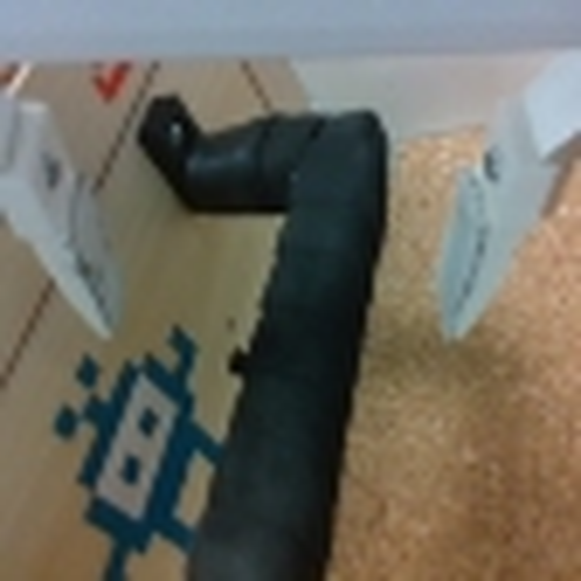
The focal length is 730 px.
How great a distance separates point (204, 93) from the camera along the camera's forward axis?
0.274 metres

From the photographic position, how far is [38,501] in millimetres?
192

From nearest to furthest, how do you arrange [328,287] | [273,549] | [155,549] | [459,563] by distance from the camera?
[273,549] < [328,287] < [155,549] < [459,563]

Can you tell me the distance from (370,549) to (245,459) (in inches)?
6.14

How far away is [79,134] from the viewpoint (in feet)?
0.695

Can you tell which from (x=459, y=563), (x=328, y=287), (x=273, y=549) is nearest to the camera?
(x=273, y=549)

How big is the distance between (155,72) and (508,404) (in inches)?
7.74

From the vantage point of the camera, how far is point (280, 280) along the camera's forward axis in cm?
19.3

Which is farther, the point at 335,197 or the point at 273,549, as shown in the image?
the point at 335,197

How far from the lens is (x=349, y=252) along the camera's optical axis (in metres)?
0.194

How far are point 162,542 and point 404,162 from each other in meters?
0.267

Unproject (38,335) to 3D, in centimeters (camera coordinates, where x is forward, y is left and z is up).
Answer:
(19.4, 6.9, -1.2)

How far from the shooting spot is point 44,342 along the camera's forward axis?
0.196 meters

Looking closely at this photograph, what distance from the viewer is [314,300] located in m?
0.185

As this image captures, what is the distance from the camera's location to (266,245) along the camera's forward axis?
31.0cm

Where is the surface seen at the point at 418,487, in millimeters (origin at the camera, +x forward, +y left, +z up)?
(307, -51, -83)

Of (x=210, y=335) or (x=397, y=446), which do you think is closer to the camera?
(x=210, y=335)

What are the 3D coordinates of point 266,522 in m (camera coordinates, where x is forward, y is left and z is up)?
(0.155, 0.007, -0.049)

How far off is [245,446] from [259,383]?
0.016 meters

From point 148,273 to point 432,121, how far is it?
23.6 centimetres

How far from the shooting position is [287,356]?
6.97 inches

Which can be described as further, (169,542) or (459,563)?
(459,563)

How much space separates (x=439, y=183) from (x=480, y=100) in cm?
4.9
